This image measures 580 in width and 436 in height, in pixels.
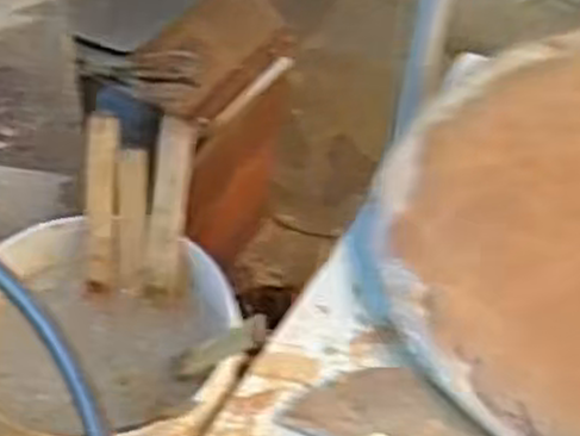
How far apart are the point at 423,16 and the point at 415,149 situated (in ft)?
1.01

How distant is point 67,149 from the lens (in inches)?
43.16

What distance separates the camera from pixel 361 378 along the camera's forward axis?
2.814 ft

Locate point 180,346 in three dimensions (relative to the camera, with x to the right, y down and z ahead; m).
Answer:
(-0.112, 0.131, 0.927)

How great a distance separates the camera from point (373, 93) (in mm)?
2258

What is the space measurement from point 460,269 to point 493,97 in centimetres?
25.5

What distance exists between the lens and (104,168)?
0.95m

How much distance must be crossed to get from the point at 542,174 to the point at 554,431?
0.29 m

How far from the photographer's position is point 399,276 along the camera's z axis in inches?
35.90

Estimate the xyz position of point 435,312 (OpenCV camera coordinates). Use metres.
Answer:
(0.133, 0.089, 0.883)

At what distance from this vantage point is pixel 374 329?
899 millimetres

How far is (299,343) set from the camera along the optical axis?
0.90m

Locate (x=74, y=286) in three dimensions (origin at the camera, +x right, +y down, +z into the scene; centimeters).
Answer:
(-23.4, 7.4, 97.8)

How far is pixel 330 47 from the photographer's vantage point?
2.40m

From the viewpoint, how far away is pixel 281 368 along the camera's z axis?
2.860ft
